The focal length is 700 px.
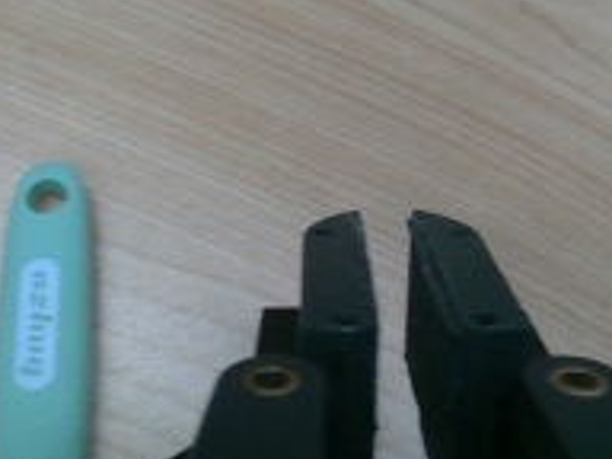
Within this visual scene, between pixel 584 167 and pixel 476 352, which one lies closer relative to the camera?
pixel 476 352

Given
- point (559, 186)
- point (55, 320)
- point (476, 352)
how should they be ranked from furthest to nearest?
point (559, 186), point (55, 320), point (476, 352)

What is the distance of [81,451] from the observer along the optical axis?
0.414 feet

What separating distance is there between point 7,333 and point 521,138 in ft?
0.392

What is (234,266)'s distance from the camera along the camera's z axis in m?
0.145

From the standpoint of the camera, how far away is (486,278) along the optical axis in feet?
0.271

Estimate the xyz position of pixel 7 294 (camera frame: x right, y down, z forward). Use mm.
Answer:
(-56, 12, 133)

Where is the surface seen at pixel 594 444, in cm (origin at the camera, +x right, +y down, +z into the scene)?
(2.5, 1.9, 6.0)

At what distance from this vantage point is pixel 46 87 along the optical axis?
157mm

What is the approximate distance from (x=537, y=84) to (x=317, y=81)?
0.181 feet

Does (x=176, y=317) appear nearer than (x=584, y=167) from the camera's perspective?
Yes

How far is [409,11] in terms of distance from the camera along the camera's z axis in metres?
0.175

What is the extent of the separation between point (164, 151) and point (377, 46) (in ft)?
0.193

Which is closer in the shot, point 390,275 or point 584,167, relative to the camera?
point 390,275

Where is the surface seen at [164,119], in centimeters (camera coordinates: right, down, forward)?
(-3.2, -2.5, 15.7)

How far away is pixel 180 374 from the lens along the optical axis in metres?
0.136

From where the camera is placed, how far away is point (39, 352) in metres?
0.129

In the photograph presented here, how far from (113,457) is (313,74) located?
3.73 inches

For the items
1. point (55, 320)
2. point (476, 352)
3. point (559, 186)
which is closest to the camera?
point (476, 352)

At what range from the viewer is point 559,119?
167 mm

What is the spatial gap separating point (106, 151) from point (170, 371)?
0.166 ft

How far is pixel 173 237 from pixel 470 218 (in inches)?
2.58

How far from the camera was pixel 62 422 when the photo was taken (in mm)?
126
